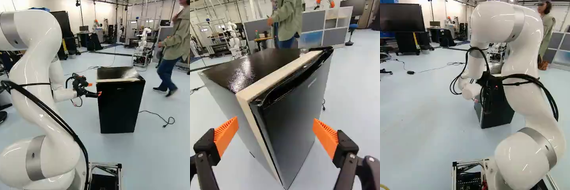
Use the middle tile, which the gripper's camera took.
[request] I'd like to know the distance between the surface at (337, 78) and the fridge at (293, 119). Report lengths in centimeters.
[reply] Roughly 187.3 cm in a straight line.
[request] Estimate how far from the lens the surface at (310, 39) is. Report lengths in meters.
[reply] Estimated at 3.472 m.
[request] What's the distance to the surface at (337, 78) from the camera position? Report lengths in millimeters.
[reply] Its depth is about 1878 mm.
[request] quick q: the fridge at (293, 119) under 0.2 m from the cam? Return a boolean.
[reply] false
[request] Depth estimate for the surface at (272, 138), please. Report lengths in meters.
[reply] 0.253 m, roughly.
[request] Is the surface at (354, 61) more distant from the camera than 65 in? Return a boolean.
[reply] true
